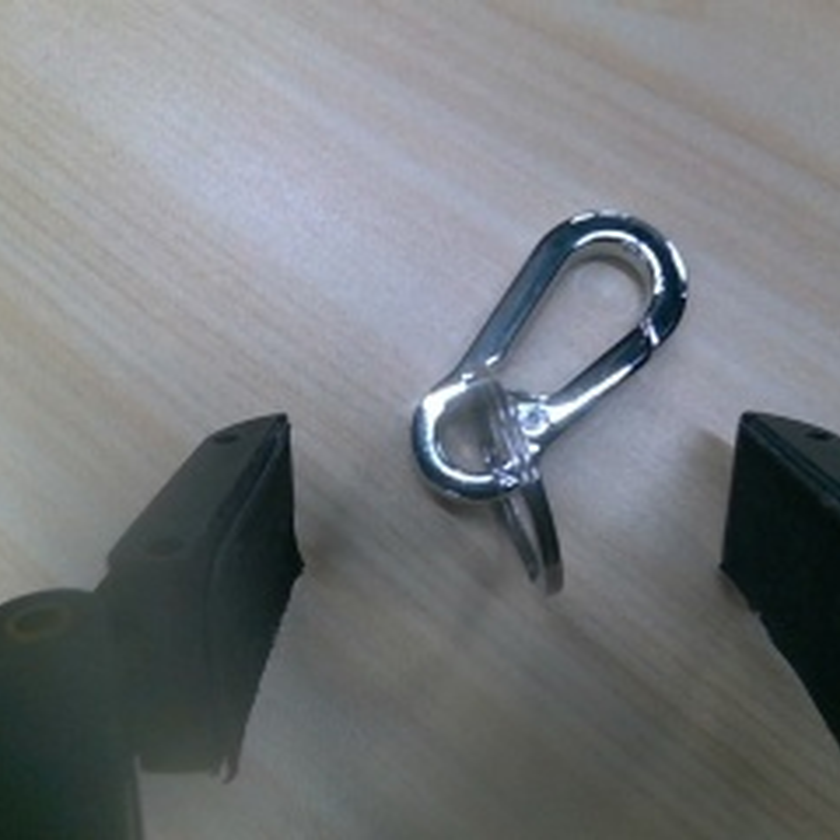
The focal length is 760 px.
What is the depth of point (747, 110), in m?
0.119
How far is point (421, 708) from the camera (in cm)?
10.9
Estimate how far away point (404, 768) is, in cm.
10.8
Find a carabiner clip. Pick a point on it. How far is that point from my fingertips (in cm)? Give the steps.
Where the fingertips would meet: at (503, 463), depth ≈ 11.2 cm
Carabiner clip: at (488, 428), depth ≈ 11.2 cm
Forward = object depth − fingertip depth = 11.2 − 11.2 = 0.0 cm
Right of the fingertips ≈ -0.2 cm
Down from the fingertips ≈ -0.5 cm
Distance = √(forward² + right² + down²) = √(0.0² + (-0.2)² + (-0.5)²) = 0.5 cm
